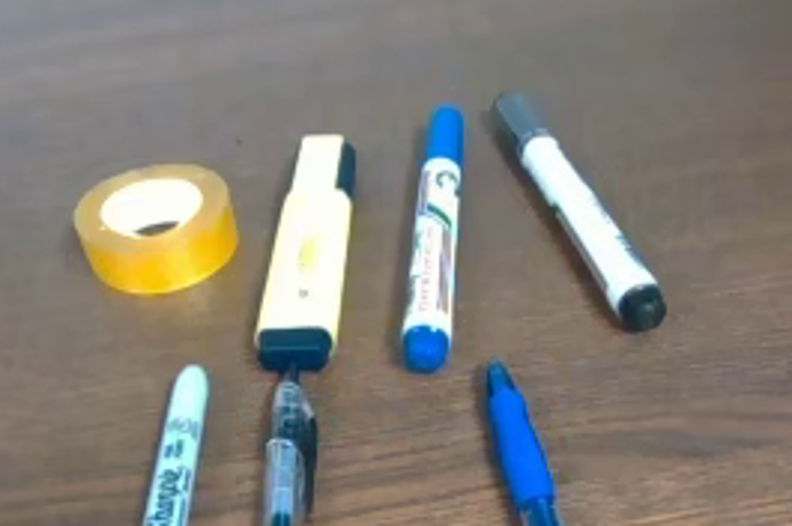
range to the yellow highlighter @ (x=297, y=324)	31.0 cm
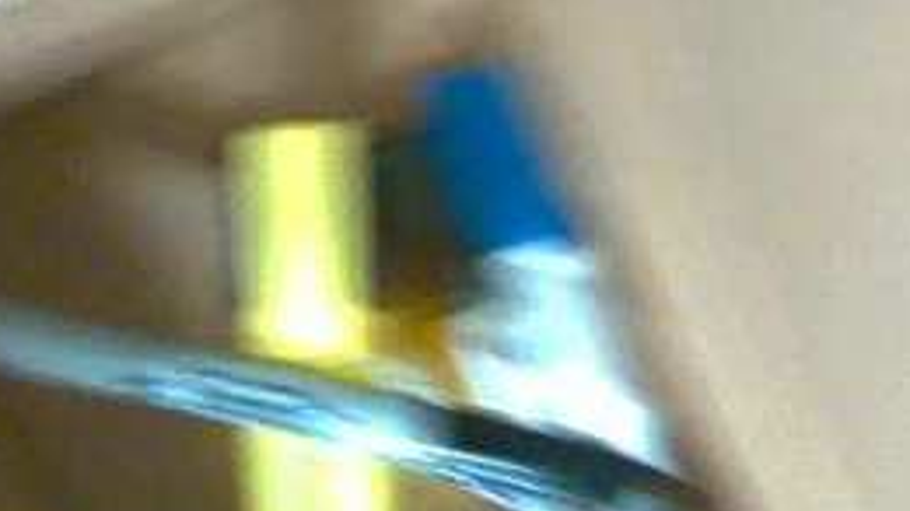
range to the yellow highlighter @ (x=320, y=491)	23.1 cm
